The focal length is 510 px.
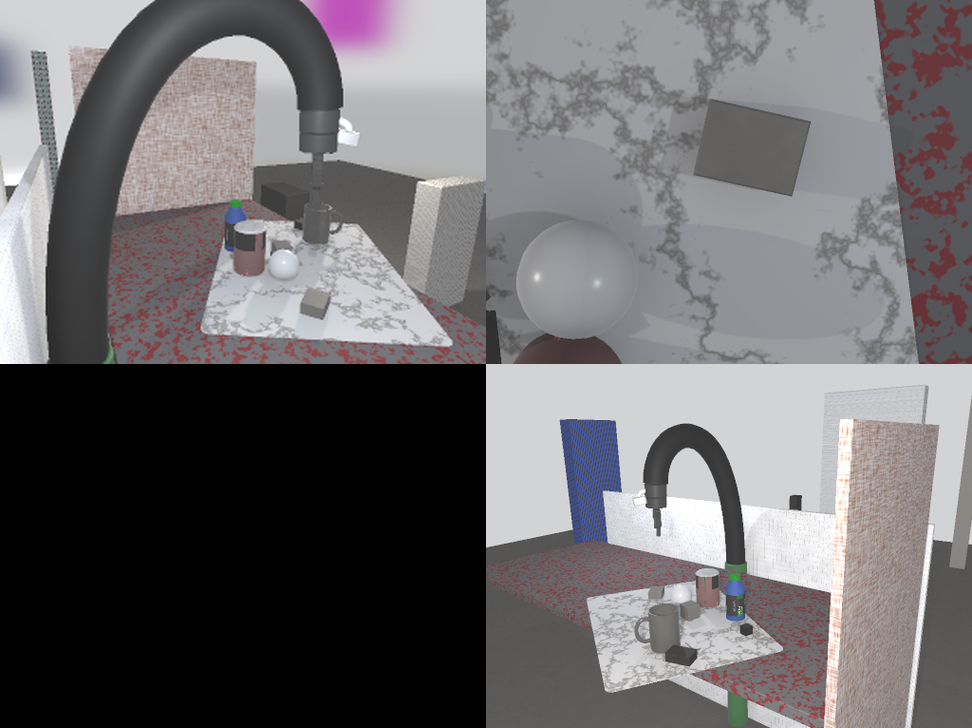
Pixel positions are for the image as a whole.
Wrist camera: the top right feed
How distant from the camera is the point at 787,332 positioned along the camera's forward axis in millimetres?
335

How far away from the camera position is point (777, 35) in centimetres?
30.4

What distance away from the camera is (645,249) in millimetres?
322

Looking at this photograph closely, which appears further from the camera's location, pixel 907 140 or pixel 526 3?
pixel 907 140

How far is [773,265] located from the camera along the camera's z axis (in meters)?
0.327

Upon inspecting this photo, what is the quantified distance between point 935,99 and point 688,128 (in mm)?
151

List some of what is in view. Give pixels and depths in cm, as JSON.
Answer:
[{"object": "ball", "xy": [577, 279], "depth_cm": 25.7}, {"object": "block", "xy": [751, 148], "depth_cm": 28.9}]

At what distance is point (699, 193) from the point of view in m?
0.317

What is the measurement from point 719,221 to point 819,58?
0.116 meters

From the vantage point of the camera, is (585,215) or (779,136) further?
(585,215)

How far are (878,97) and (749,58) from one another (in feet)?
0.268

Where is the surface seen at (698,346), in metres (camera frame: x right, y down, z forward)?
(-0.020, 0.108, 0.334)

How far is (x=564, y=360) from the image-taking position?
28.8cm

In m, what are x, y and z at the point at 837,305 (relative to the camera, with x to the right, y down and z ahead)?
(0.070, 0.080, 0.334)

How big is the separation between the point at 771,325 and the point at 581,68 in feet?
0.661

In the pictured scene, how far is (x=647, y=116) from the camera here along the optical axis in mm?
308

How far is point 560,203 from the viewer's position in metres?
0.315
